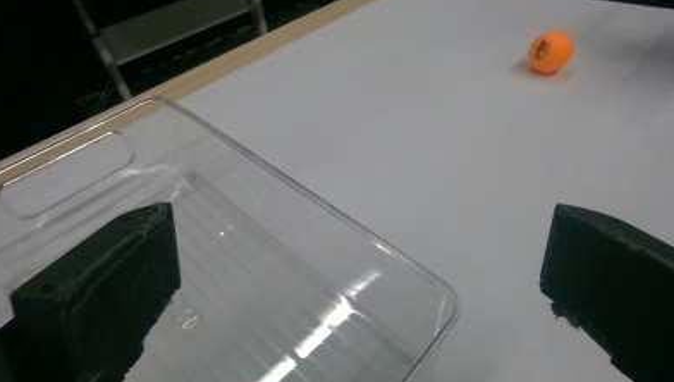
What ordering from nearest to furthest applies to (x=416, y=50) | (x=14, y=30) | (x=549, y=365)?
(x=549, y=365)
(x=416, y=50)
(x=14, y=30)

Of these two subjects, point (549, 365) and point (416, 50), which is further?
point (416, 50)

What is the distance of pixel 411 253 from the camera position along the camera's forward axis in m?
0.251

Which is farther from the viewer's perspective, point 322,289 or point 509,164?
point 509,164

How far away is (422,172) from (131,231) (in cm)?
26.4

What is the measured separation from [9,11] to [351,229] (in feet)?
4.644

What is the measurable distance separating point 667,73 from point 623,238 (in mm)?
442

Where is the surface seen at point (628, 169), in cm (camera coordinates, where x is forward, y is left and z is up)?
(29.3, -22.5, 1.7)

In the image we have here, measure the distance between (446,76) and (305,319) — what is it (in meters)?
0.315

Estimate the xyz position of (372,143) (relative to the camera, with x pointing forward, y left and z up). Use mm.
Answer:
(341, -32, 43)

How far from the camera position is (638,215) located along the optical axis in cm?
26.0

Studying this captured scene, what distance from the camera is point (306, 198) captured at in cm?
19.2

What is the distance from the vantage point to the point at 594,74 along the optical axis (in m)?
0.395

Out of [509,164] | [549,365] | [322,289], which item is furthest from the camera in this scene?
[509,164]

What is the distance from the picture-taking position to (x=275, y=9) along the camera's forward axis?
1.979 metres

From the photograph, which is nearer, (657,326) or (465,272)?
(657,326)

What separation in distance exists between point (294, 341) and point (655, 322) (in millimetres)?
180

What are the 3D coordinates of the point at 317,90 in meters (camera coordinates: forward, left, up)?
(0.420, 0.023, 0.114)

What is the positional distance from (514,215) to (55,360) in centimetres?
27.3

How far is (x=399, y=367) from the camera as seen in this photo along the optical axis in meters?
0.199

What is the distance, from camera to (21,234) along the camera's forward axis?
29.1cm

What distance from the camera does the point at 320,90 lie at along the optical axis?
41.9cm

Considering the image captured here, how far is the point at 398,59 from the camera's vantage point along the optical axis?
45.6 centimetres
